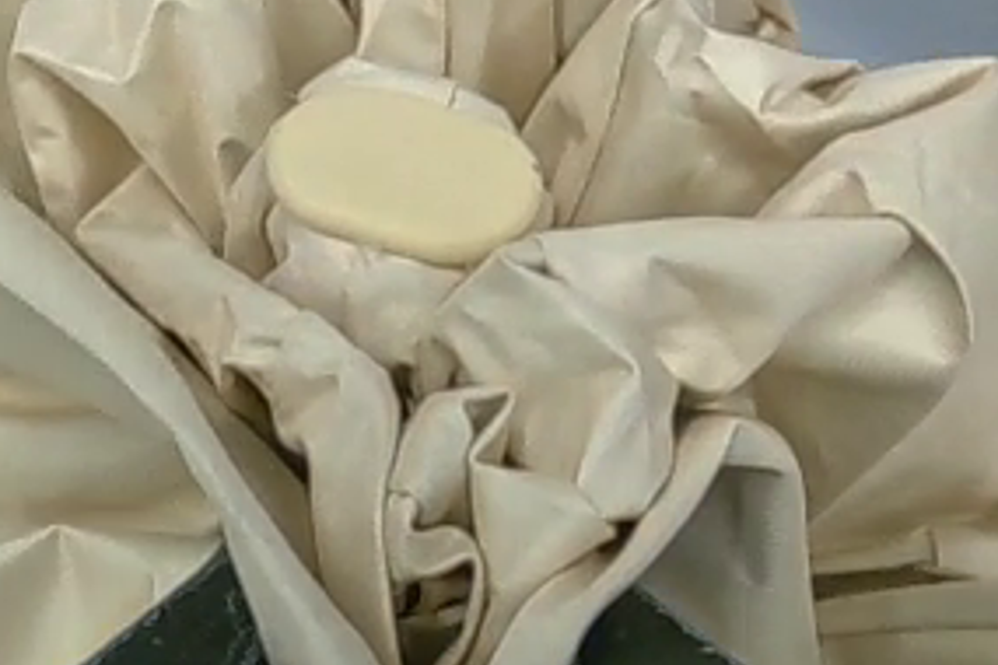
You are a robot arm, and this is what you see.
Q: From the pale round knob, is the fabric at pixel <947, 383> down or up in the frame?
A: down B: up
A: A
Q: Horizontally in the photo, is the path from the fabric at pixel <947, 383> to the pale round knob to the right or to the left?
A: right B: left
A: B
